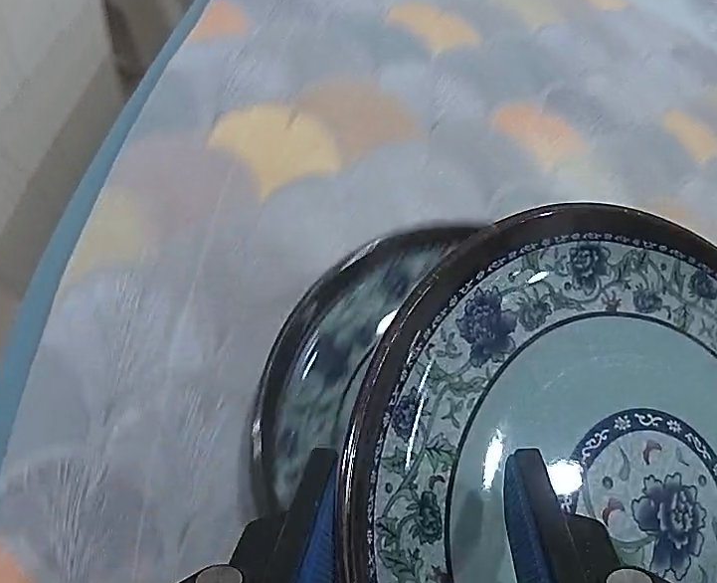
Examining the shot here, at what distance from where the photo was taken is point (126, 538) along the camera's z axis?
167 mm

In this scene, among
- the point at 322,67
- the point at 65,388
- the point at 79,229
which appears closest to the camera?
the point at 65,388

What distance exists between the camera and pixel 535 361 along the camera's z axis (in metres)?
0.144

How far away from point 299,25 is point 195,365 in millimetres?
190

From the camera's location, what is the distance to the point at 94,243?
208 millimetres

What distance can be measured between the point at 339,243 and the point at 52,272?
0.111 metres

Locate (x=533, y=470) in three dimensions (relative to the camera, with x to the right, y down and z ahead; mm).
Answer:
(33, 34, 110)

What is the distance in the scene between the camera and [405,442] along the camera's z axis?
0.406 feet

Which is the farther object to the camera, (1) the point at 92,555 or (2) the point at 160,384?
(2) the point at 160,384

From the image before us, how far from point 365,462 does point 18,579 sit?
12.2 cm

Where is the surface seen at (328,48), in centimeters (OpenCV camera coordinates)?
(-1.7, -12.4, 29.5)

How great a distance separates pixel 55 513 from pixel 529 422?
0.142m

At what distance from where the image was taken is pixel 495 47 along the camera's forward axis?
0.341 m

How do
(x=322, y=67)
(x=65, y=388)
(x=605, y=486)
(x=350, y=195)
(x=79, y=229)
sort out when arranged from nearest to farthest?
(x=605, y=486) → (x=65, y=388) → (x=79, y=229) → (x=350, y=195) → (x=322, y=67)

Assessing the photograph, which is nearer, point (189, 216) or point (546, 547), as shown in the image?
point (546, 547)

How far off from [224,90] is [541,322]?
0.183 m

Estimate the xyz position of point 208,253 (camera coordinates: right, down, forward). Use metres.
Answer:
(-0.056, -0.014, 0.222)

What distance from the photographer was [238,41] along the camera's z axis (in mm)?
277

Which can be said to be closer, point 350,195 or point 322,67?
point 350,195

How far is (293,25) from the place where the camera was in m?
0.296

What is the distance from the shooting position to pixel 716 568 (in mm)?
138

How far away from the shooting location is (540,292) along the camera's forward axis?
149 millimetres
